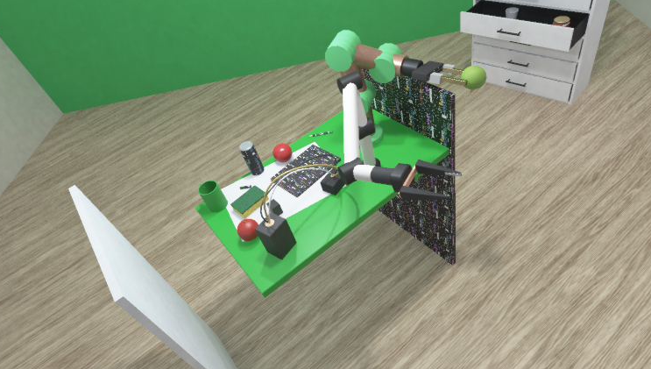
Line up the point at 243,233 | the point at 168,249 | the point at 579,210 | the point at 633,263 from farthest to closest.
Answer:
the point at 168,249 > the point at 579,210 > the point at 633,263 > the point at 243,233

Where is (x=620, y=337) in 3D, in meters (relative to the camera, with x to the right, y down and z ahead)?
(1.140, 0.592, 1.547)

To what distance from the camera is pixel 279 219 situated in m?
1.213

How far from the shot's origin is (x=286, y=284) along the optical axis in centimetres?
207.1

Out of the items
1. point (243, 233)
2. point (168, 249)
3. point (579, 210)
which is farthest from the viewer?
point (168, 249)

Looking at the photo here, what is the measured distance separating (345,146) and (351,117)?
9.5 centimetres

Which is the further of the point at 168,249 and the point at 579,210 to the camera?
the point at 168,249

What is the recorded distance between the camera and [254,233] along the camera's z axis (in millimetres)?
1307

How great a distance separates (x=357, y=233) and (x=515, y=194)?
0.857 metres

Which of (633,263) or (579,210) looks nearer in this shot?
(633,263)

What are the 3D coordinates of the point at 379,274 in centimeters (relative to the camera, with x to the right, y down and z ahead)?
(26.6, 44.2, 198.7)

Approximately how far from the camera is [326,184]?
138.5 cm

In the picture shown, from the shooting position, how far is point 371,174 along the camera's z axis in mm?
1014

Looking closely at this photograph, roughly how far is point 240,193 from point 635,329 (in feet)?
5.277

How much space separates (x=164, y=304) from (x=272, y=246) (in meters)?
0.384

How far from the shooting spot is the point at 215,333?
1.923m

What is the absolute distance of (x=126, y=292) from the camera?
3.092 ft

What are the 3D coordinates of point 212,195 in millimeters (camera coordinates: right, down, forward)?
(-391, 37, 1420)

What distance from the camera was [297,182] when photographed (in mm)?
1473

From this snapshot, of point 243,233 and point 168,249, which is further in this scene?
point 168,249

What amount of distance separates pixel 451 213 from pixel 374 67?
69.3 centimetres

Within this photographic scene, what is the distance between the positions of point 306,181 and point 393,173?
21.70 inches

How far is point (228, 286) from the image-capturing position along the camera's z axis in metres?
2.148
